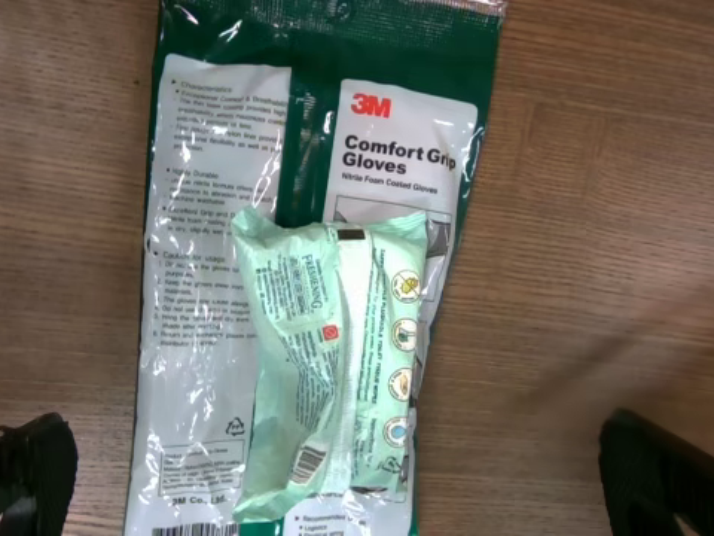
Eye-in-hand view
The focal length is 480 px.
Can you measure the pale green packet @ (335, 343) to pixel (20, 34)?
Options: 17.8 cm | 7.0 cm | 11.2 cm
17.8 cm
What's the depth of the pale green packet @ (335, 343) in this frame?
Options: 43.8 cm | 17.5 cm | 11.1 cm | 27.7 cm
17.5 cm
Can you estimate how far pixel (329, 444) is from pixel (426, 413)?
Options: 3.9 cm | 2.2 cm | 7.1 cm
7.1 cm
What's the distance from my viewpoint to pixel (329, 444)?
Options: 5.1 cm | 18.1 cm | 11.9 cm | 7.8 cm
18.1 cm
